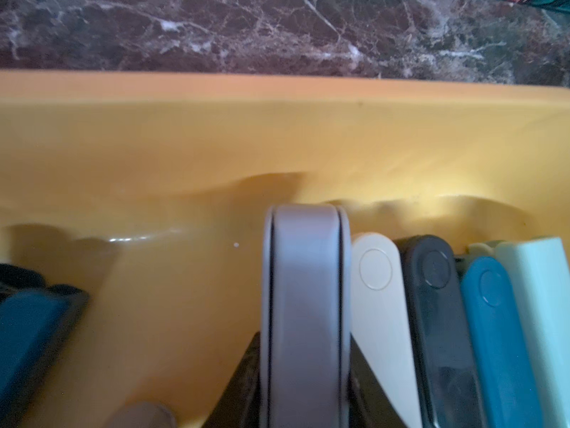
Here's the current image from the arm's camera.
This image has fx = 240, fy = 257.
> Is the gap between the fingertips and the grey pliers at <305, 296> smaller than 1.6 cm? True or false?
false
